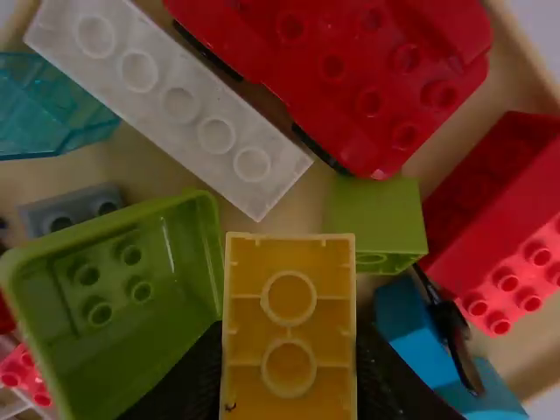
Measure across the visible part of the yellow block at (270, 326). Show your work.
True size ≈ 3.1 cm
Endpoints: (224, 326), (355, 326)
Apparent size = 355 − 224 = 131 px
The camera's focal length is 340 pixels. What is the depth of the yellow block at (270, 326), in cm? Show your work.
Distance from the camera = focal length × true size / apparent size = 340 × 3.1 / 131 = 8.0 cm
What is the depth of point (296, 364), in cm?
8.1
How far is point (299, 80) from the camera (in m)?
0.103
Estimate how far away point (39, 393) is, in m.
0.150
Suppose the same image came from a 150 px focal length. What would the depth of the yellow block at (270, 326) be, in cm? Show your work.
Distance from the camera = focal length × true size / apparent size = 150 × 3.1 / 131 = 3.5 cm
